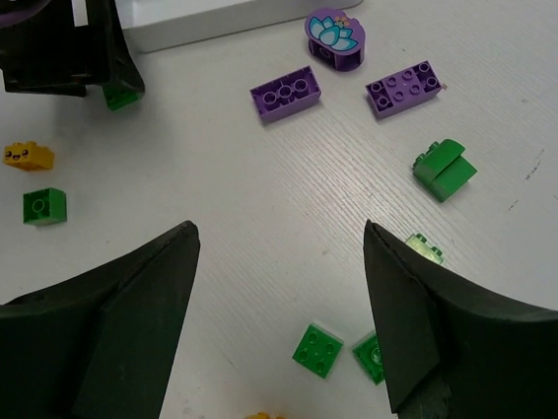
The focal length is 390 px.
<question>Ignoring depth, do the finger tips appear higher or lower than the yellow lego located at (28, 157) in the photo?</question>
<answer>lower</answer>
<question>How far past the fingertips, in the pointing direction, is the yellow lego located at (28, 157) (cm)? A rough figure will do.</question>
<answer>19 cm</answer>
